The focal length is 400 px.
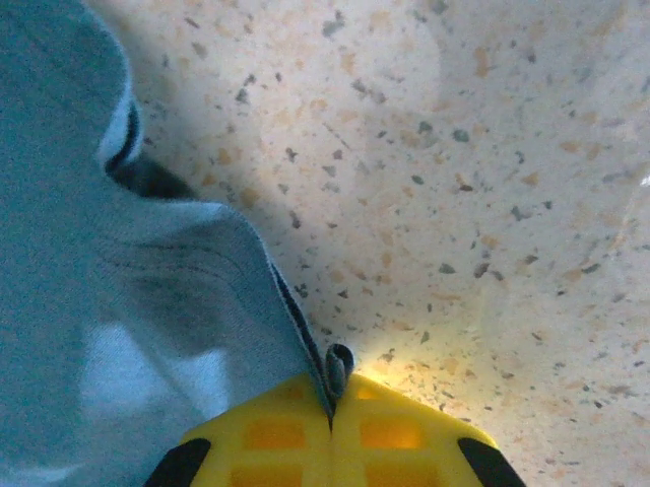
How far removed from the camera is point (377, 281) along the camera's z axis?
3.05 inches

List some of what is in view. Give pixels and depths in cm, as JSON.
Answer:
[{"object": "hem", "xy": [215, 231], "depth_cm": 7.5}]

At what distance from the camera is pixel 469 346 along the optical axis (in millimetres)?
79

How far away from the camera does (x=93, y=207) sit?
7.6cm

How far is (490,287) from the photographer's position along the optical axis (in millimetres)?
71

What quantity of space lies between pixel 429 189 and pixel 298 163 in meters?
0.023

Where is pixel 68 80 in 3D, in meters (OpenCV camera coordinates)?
(-0.044, -0.029, 0.067)

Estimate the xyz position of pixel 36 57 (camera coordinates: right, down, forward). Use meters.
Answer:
(-0.049, -0.032, 0.066)

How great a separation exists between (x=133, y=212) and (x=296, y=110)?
36 mm

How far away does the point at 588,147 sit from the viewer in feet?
0.179

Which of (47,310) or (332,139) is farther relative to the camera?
(47,310)

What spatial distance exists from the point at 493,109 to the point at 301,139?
0.030m

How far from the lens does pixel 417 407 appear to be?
0.073 metres

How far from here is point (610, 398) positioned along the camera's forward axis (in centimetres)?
7.5

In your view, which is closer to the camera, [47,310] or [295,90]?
[295,90]

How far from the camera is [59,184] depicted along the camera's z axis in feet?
0.244

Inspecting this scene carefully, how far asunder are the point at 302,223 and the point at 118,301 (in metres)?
0.045
